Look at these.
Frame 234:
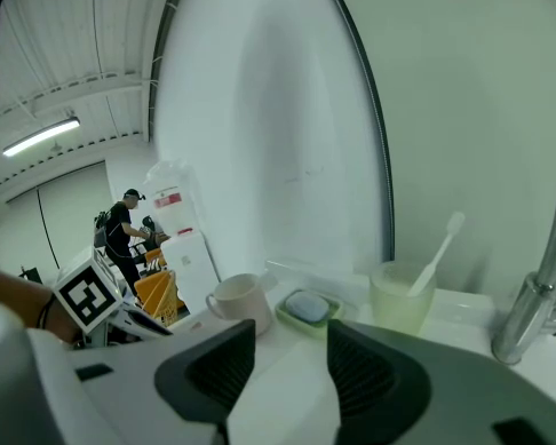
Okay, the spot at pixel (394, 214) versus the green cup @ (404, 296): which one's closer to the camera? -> The green cup @ (404, 296).
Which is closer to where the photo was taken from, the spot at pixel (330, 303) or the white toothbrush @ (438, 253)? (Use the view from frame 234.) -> The white toothbrush @ (438, 253).
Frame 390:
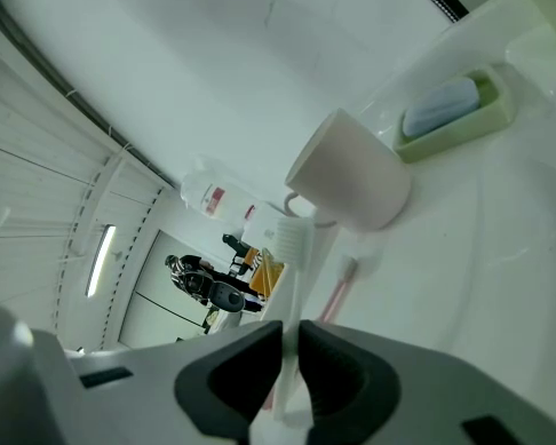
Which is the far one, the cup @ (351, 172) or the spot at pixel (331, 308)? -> The spot at pixel (331, 308).
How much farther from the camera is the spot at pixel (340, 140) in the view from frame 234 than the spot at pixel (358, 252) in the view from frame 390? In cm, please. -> 9.9 centimetres.
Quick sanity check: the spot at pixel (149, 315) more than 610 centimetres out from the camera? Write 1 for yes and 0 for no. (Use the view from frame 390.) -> 0
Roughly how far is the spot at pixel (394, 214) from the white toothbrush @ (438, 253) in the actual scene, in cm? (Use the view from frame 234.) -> 22.1 centimetres.
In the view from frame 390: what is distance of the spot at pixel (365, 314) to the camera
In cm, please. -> 11.1 centimetres.
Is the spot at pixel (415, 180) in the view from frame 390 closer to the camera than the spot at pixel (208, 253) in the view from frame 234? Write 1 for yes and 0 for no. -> 1
